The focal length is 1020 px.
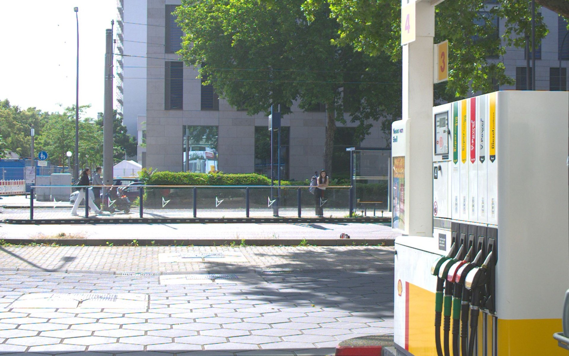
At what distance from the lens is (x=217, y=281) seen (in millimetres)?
14878

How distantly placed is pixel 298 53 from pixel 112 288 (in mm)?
41716

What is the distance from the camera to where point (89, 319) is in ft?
35.0

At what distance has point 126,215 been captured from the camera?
1341 inches

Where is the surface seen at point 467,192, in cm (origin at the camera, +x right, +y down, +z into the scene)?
(109, 10, 596)

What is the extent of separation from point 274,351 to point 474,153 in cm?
354

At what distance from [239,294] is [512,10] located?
62.6ft

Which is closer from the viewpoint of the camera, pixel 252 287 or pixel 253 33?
pixel 252 287

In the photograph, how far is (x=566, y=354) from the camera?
5268 mm

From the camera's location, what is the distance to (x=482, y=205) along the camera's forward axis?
5709 millimetres

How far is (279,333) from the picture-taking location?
9.87 metres

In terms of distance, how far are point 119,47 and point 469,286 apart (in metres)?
36.2

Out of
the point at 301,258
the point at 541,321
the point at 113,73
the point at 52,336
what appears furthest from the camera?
the point at 113,73

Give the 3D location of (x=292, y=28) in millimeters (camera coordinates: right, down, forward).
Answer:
(510, -7568, 53001)

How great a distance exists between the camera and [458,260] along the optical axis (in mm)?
5989

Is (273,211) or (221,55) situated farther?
(221,55)

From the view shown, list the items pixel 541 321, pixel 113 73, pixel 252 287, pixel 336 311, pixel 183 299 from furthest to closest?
pixel 113 73 → pixel 252 287 → pixel 183 299 → pixel 336 311 → pixel 541 321

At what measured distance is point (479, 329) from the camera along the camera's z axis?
5410 mm

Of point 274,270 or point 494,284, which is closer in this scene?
point 494,284

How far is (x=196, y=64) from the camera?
5669 cm

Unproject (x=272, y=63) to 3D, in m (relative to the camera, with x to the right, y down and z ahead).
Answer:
(-0.56, -6.16, 56.99)

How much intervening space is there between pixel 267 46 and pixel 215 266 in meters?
41.8

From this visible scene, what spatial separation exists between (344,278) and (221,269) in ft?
7.50
